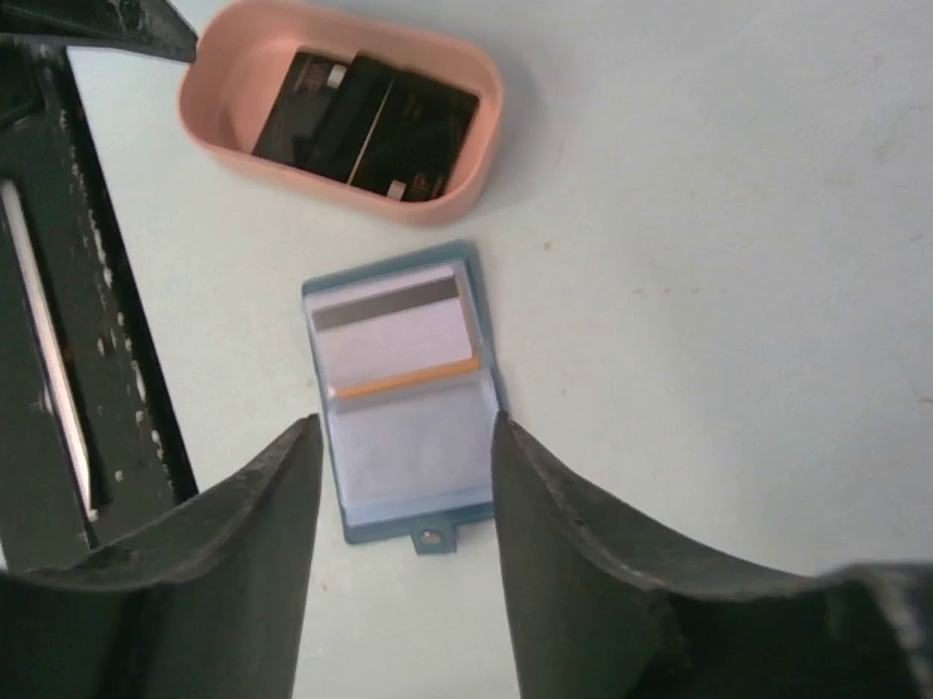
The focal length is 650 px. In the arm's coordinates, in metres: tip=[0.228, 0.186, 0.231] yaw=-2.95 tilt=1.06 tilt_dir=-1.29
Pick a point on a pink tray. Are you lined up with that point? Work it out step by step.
Pink tray: at (259, 30)
Going straight down, the gripper lands at: (470, 450)
Offset right in the picture ≈ -0.127 m
Offset up in the picture ≈ 0.261 m
Picture right, in the arm's axes = (cos(yaw), sin(yaw)) = (cos(-2.95), sin(-2.95)) = (-0.982, -0.190)
Picture up, in the arm's axes = (-sin(yaw), cos(yaw)) = (0.190, -0.982)
Move = offset right × picture right + offset up × picture up = -0.127 × (-0.982, -0.190) + 0.261 × (0.190, -0.982) = (0.174, -0.232) m
Goal = tip + move = (0.228, 0.186) + (0.174, -0.232) = (0.402, -0.046) m
Distance to move = √(0.174² + (-0.232)²) = 0.290 m
Lined up (within 0.02 m)? 0.290 ≥ 0.02, so no
